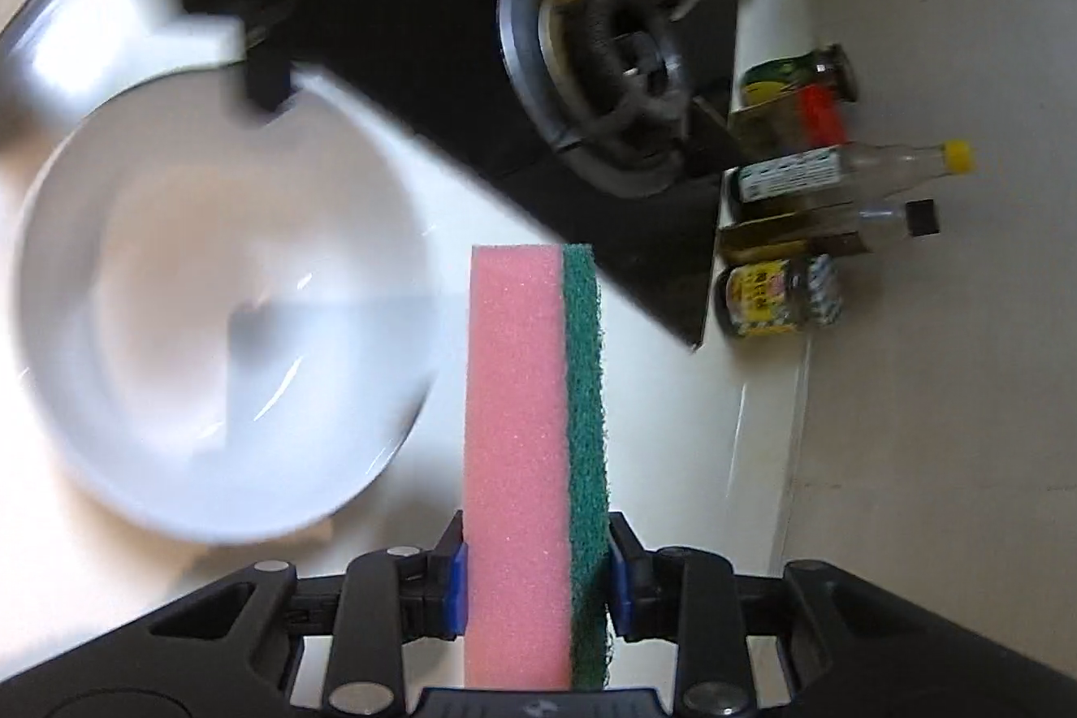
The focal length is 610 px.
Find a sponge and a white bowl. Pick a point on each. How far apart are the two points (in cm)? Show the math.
Sponge: at (536, 456), depth ≈ 12.8 cm
White bowl: at (224, 287), depth ≈ 26.2 cm
Gap across the image ≈ 16.3 cm
Depth gap = 26.2 - 12.8 = 13.4 cm
Total distance = √(gap across the image² + depth gap²) = √(16.3² + 13.4²) = 21.1 cm
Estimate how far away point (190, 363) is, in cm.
25.3
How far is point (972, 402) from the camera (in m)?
0.416
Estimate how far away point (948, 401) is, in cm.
43.4
